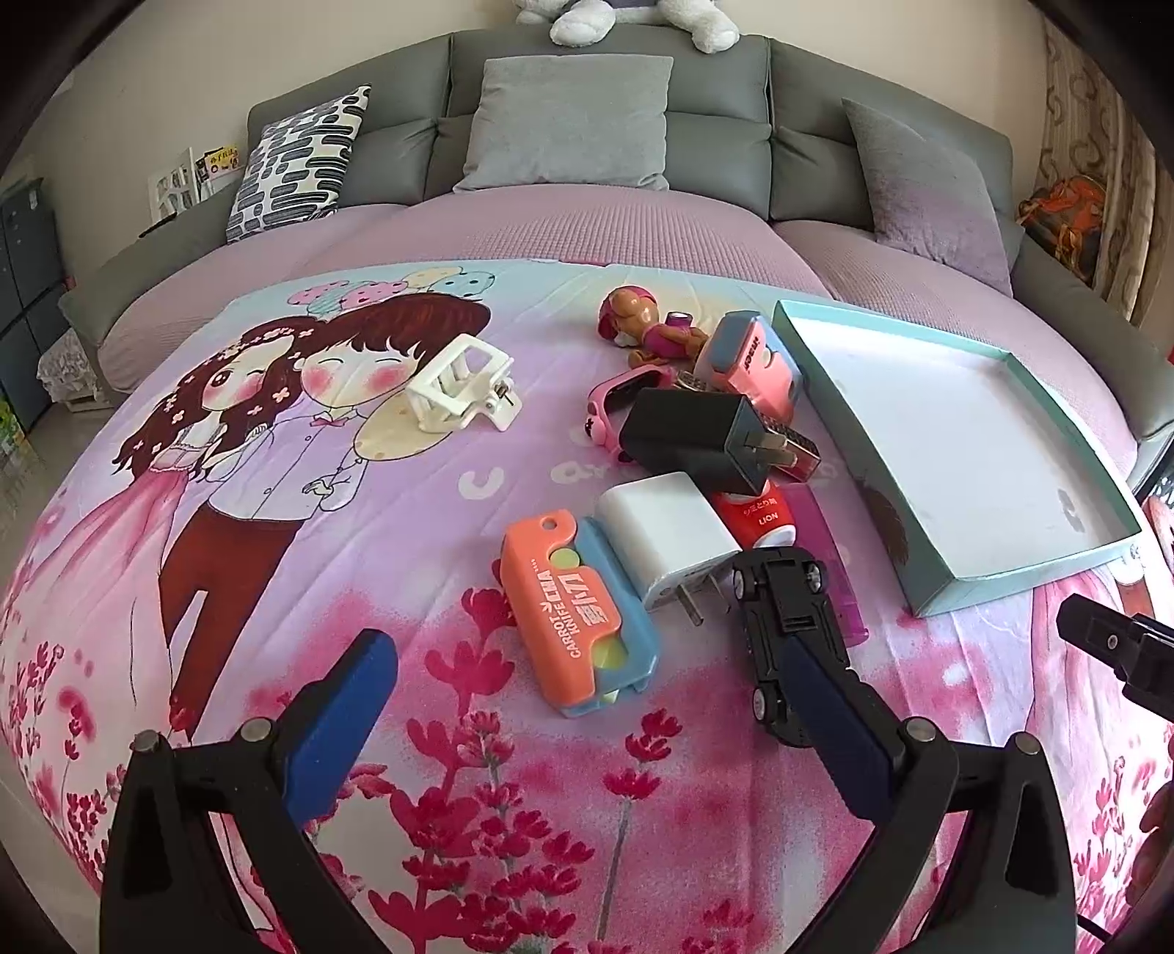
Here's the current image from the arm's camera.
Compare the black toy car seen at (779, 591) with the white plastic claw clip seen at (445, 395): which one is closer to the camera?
black toy car
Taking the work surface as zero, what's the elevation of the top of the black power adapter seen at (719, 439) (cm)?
5.2
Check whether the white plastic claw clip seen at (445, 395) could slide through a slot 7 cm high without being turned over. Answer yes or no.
Yes.
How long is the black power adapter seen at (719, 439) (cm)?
6.4
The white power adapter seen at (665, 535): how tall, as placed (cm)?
2.2
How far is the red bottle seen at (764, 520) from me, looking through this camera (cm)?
16.8
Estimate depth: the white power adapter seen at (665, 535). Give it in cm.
15.4
